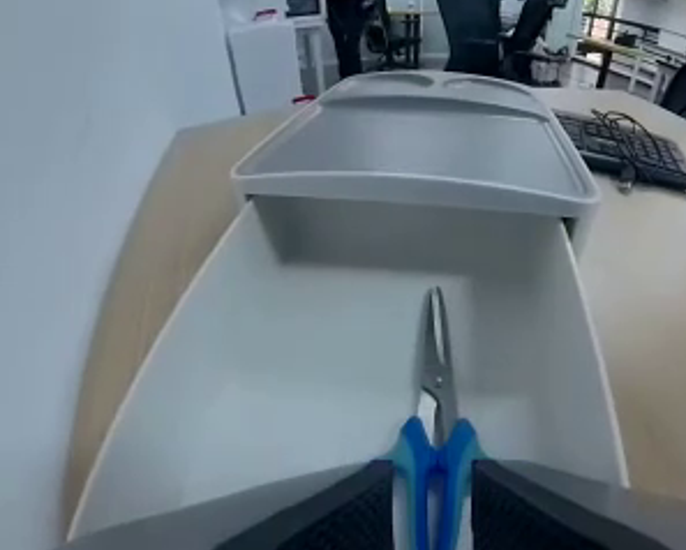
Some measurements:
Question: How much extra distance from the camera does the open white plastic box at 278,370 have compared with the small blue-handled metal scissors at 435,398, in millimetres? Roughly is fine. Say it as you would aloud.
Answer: Forty-three millimetres

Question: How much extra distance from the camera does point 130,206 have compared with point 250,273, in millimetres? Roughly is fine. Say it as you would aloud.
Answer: One hundred seventy millimetres

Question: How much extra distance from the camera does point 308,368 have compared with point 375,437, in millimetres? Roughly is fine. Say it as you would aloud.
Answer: Thirty-seven millimetres

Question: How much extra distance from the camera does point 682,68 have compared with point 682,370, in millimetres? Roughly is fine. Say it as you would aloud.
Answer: Nine hundred fifty-five millimetres

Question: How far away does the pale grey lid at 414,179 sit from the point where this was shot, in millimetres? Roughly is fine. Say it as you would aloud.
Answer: One hundred forty-five millimetres

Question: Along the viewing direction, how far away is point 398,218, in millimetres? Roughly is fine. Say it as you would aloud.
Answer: One hundred eighty-three millimetres

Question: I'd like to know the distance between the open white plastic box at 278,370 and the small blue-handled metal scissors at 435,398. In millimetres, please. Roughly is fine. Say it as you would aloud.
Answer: Eighty-one millimetres

